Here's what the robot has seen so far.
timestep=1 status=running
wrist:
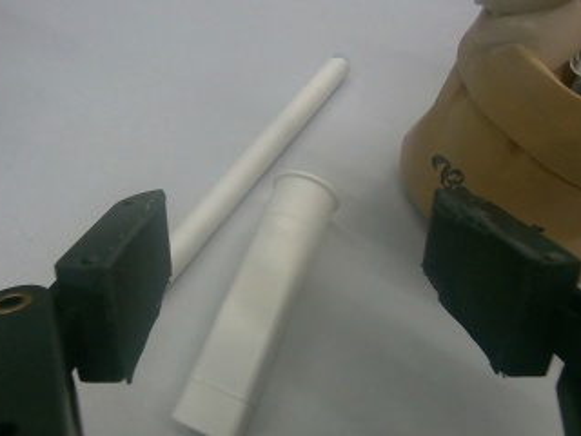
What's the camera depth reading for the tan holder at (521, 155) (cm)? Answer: It's 10.4 centimeters away.
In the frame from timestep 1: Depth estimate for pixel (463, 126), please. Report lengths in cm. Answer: It's roughly 11.8 centimeters from the lens.
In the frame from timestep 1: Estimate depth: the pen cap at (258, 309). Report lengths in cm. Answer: 12.1 centimeters.
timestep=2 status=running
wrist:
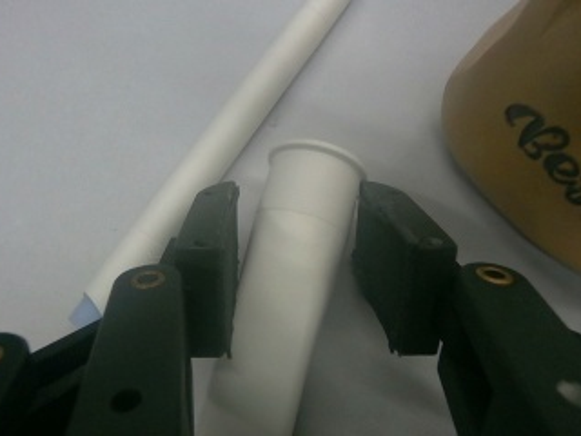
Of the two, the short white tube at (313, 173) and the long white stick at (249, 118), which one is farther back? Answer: The long white stick is the farther one.
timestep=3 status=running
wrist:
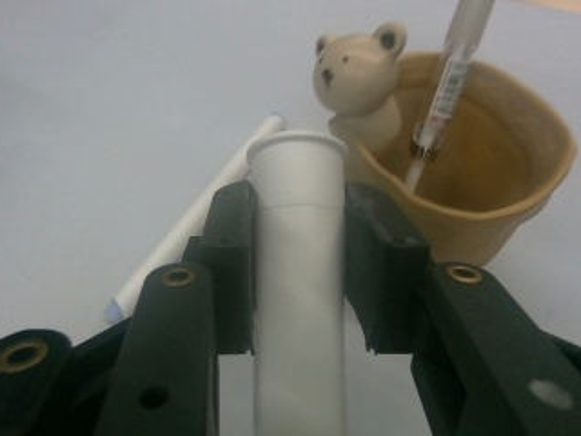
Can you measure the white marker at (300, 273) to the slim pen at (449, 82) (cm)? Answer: About 9.8 centimeters apart.
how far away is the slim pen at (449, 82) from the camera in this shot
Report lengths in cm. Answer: I'd estimate 13.9 centimeters.
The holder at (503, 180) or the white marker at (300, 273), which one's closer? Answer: The white marker, it seems.
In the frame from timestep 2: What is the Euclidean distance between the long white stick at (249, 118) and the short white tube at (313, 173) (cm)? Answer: ~4.6 centimeters
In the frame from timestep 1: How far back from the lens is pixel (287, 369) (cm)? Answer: About 13.2 centimeters from the camera.
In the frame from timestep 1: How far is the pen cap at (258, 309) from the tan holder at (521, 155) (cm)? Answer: The distance is about 8.4 centimeters.
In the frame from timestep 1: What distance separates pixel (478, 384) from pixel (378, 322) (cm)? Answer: I'd say 3.6 centimeters.
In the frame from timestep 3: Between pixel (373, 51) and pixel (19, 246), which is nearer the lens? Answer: The closer one is pixel (373, 51).
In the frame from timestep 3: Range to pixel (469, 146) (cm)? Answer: I'd estimate 16.9 centimeters.
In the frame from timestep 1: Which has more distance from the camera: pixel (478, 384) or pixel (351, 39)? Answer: Looks like pixel (351, 39).
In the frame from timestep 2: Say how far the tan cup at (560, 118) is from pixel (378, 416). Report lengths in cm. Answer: It's about 7.5 centimeters.
